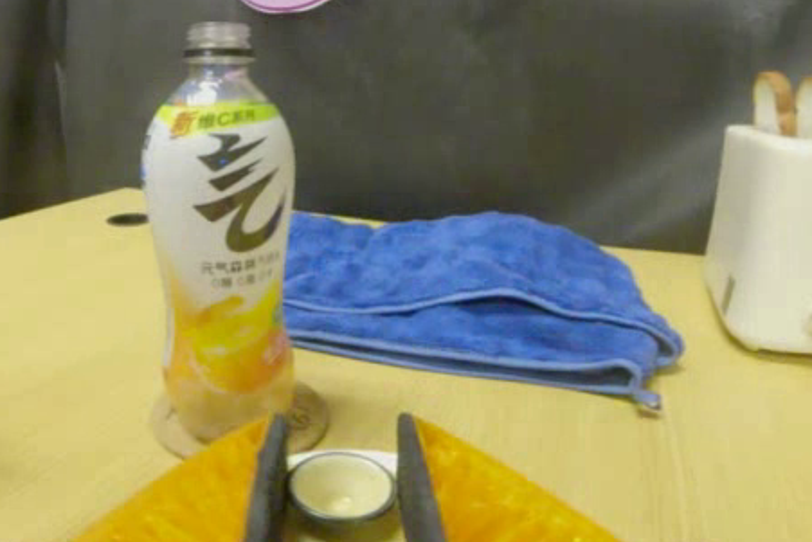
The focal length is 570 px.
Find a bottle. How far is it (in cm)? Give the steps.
Pixel: (216, 249)
Edges: (152, 236), (287, 236)
Apparent size = 287 - 152 = 135 px
Real size: about 5.3 cm
Depth = focal length * real size / apparent size = 570 * 5.3 / 135 = 22.4 cm
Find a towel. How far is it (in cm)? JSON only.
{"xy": [470, 294], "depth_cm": 35.9}
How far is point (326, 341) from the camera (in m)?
0.361
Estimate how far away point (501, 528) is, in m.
0.087
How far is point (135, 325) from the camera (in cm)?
38.9
